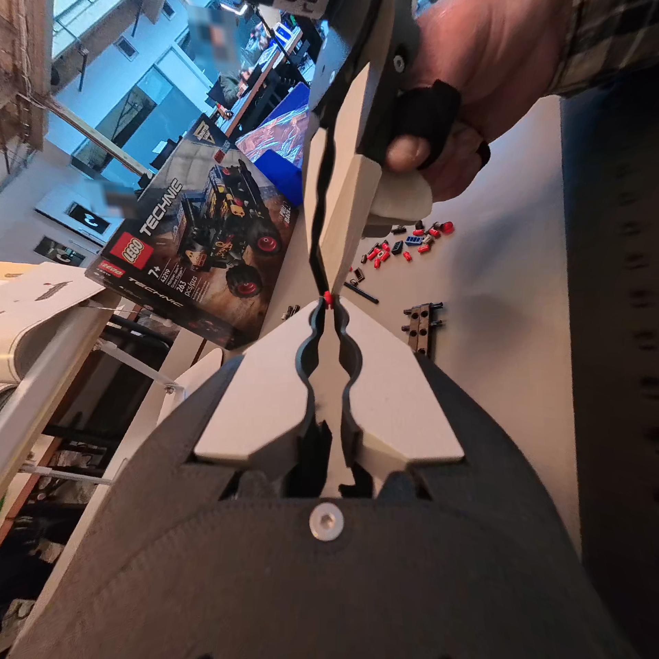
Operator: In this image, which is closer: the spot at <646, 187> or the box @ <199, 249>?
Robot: The spot at <646, 187> is nearer the lens.
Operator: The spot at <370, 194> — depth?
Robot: The depth is 13.0 centimeters.
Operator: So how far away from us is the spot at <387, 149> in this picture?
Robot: Somewhere near 13.2 centimeters.
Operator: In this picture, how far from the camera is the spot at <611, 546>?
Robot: Around 10.6 centimeters.
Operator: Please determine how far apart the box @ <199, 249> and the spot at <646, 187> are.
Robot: Close to 38.4 centimeters.
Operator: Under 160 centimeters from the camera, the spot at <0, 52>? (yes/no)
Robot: No.
